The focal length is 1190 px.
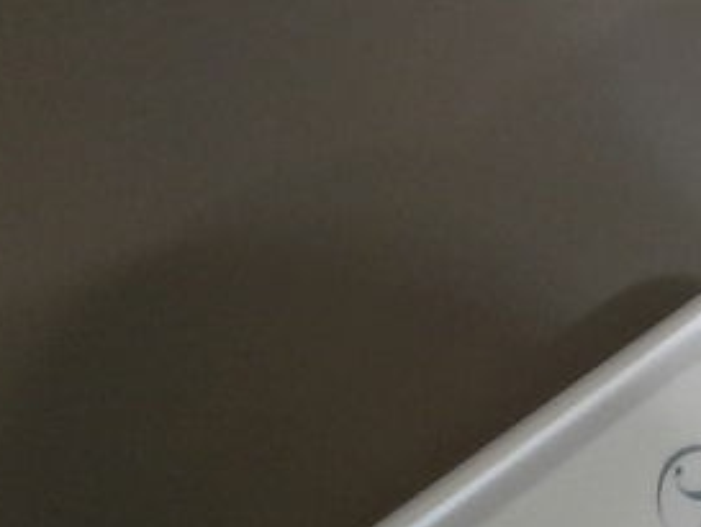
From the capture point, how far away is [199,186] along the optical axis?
21.1 cm

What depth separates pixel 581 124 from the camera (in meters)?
0.26

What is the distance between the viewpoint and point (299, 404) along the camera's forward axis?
8.44 inches

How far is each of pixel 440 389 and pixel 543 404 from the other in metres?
0.03

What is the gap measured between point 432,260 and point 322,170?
2.8 cm

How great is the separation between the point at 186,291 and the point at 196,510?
37mm

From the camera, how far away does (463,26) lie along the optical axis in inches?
9.57

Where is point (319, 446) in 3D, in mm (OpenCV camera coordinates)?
(-6, 33, 215)

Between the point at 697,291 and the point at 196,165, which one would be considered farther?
the point at 697,291

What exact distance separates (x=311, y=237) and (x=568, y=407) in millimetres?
65

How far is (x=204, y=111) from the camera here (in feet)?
0.70

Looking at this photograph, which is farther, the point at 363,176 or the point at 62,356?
the point at 363,176

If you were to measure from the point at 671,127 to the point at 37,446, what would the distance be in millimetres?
156

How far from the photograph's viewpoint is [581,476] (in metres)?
0.24

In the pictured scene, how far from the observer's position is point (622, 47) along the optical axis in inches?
10.39

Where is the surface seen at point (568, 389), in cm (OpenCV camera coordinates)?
(4.5, 2.6, 24.5)

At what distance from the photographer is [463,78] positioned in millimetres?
241

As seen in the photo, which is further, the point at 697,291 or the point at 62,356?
the point at 697,291

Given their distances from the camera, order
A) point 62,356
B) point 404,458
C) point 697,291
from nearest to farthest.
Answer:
1. point 62,356
2. point 404,458
3. point 697,291

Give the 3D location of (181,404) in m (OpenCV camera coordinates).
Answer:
(-0.028, 0.024, 0.204)

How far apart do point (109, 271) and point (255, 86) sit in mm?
43

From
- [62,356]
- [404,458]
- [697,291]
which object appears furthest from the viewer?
[697,291]

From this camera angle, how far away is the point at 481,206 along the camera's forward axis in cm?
24.0
